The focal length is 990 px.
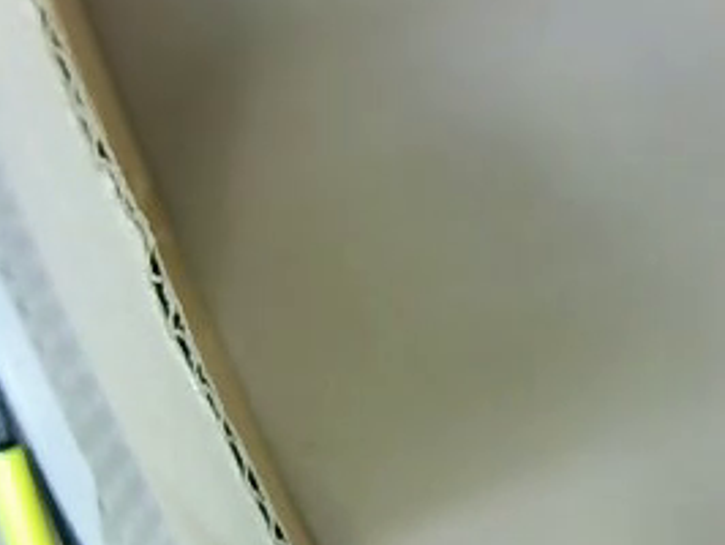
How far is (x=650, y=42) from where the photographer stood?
28.3 centimetres

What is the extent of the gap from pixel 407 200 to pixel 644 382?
94 millimetres

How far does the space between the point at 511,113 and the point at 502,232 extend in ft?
0.119

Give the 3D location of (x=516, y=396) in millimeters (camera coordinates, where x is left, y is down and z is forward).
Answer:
(-48, 39, 305)

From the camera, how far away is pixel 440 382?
0.307 metres

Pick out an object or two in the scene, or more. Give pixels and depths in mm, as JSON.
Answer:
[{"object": "yellow-green pen", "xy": [23, 508], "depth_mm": 304}]

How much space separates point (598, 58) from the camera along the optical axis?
28.6 centimetres

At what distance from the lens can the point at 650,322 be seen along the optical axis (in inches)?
11.73

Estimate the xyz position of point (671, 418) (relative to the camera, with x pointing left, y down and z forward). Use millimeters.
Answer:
(-98, 46, 303)

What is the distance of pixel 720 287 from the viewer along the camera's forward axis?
11.57 inches

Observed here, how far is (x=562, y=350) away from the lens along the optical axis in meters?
0.302

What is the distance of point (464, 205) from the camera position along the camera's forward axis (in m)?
0.297

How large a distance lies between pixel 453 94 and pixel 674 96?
2.62 inches

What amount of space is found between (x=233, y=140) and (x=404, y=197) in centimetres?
5.5

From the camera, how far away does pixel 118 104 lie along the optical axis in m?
0.303
